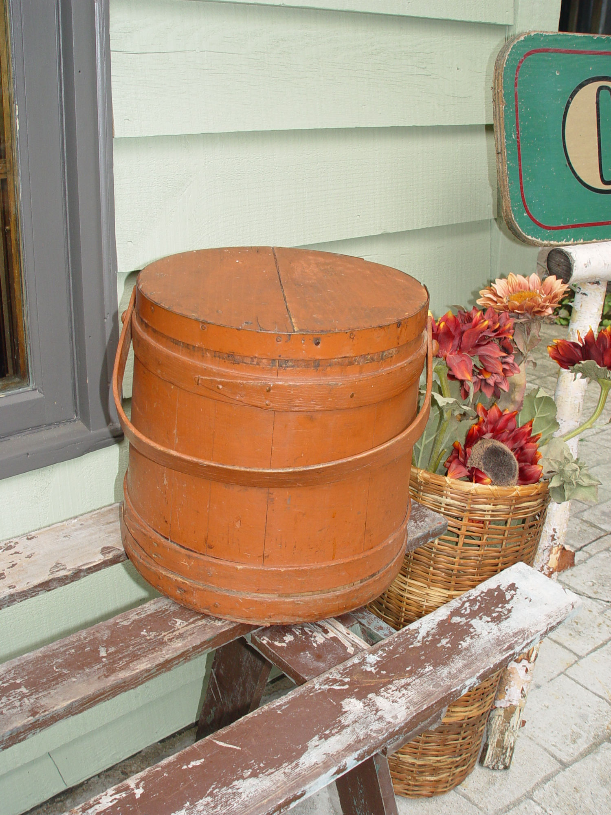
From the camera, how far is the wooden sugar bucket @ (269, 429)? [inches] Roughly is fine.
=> roughly 41 in
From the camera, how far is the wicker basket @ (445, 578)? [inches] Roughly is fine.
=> roughly 55 in
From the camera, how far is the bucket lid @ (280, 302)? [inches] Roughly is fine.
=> roughly 42 in
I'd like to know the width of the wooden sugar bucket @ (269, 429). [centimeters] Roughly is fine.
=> roughly 28 cm
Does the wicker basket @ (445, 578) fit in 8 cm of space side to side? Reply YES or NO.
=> NO
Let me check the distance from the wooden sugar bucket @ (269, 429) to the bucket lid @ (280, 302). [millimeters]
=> roughly 123 mm
